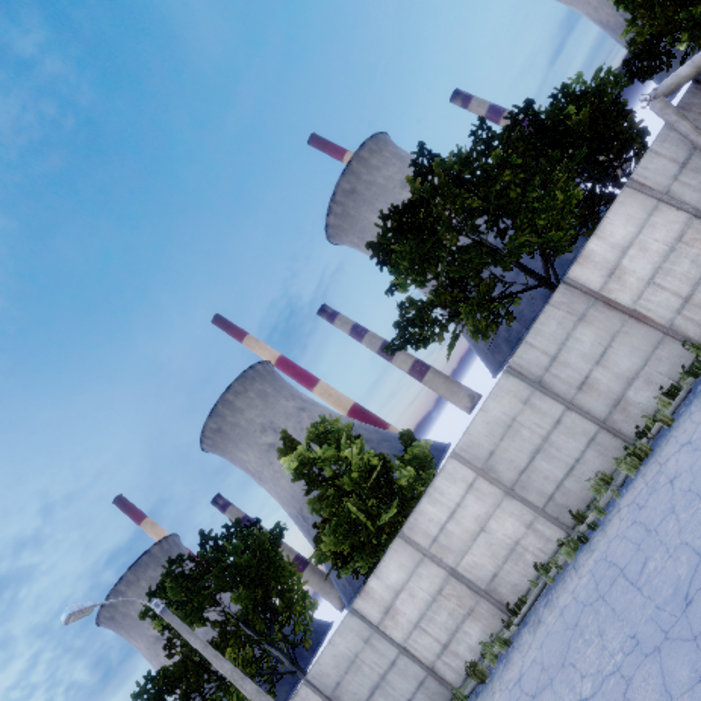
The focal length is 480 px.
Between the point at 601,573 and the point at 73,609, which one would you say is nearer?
the point at 601,573

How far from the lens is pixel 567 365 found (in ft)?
44.1

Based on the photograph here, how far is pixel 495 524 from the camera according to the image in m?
13.8

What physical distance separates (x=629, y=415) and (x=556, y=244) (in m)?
5.55

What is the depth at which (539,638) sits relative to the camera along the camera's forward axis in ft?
37.2

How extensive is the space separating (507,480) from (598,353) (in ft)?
14.0

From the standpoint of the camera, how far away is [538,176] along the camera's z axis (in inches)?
629

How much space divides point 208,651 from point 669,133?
64.0 ft

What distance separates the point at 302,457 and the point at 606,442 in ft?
32.6

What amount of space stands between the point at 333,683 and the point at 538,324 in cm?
1256

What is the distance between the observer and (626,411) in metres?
13.0

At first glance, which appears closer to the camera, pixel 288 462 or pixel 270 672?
pixel 288 462

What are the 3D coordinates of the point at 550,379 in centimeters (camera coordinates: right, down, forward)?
(552, 80, 1355)

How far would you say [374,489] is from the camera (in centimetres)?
1597

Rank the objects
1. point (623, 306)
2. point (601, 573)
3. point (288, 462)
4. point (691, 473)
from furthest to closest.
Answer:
point (288, 462) → point (623, 306) → point (601, 573) → point (691, 473)

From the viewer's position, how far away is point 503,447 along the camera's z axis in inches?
542

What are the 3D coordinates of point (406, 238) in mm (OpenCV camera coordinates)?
(1871, -3748, 16270)

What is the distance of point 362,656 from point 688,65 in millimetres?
18368

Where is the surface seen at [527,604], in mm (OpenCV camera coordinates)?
(4631, 6659, 12817)

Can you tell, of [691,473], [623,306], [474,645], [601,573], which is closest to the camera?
[691,473]

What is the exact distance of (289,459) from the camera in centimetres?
1745

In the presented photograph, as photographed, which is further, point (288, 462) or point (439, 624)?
point (288, 462)

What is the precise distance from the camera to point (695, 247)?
12.6 m
